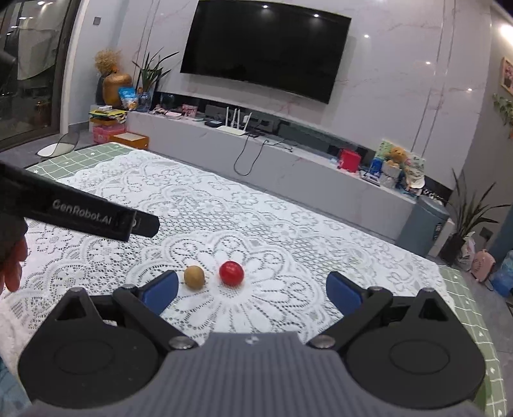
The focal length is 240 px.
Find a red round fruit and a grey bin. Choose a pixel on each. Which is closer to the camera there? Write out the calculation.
Red round fruit: pixel (230, 271), depth ≈ 28.9 cm
Grey bin: pixel (428, 217), depth ≈ 113.1 cm
Comparison: 28.9 < 113.1
Closer to the camera: red round fruit
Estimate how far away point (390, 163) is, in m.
1.445
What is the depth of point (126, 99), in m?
1.770
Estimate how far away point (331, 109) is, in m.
1.519
